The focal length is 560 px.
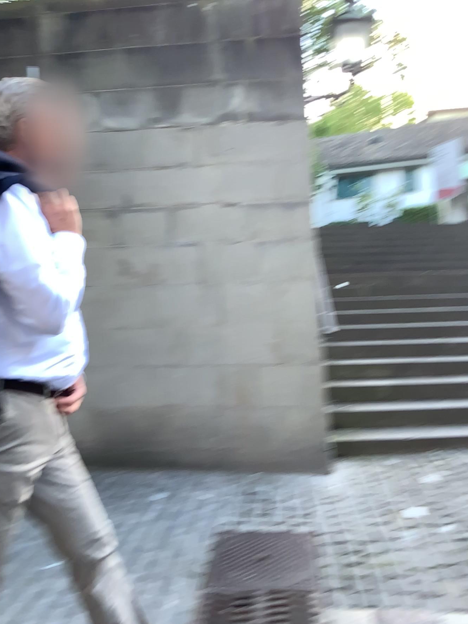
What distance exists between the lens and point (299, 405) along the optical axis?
153 inches

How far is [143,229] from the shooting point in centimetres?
404

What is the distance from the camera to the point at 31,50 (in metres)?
4.13

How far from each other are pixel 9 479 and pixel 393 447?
11.4 feet

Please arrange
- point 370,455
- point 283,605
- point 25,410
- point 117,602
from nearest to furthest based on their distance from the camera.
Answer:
point 25,410 < point 117,602 < point 283,605 < point 370,455

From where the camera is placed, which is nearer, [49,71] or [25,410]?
[25,410]

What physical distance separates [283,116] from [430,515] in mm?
2752

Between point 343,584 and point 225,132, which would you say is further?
point 225,132

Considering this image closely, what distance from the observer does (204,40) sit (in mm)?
3983

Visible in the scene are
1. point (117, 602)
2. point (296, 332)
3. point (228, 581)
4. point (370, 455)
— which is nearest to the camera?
point (117, 602)

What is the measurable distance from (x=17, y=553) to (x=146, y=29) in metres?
3.51

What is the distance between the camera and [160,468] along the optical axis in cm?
398

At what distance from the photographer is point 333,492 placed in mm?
3493

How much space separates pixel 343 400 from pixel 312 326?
1207 millimetres

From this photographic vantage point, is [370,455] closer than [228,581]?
No

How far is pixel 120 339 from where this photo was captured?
4.06 meters

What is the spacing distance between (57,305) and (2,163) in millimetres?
372

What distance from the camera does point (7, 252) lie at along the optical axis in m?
1.23

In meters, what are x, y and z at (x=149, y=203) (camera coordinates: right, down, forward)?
(-0.61, -0.79, 4.04)

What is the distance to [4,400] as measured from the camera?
1.32 m

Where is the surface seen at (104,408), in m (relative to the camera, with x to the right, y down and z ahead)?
(-0.94, 0.70, 4.07)

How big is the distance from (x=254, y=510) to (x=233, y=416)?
2.72 feet

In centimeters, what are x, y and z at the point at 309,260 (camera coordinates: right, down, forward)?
(53, -36, 388)
